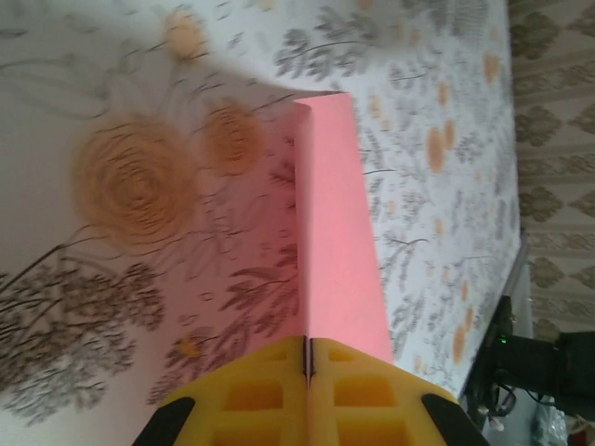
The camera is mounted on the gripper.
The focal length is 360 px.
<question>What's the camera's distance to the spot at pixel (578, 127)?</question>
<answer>0.569 m</answer>
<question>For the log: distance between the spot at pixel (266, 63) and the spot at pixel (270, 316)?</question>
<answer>0.110 m</answer>
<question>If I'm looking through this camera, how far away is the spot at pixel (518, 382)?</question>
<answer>0.427 m</answer>
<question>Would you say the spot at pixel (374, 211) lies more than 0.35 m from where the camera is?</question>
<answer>no</answer>
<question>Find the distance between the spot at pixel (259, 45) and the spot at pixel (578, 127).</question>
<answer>0.625 m</answer>
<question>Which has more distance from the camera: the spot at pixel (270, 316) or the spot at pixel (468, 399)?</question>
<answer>the spot at pixel (468, 399)</answer>
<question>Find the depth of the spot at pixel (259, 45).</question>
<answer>0.153 m</answer>
